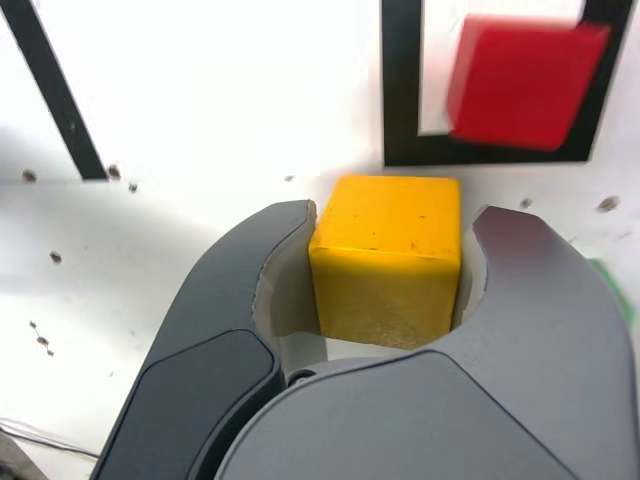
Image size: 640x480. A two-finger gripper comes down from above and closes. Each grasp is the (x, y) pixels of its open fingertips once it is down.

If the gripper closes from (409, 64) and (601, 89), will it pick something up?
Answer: Yes

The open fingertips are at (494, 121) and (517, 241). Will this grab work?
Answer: No

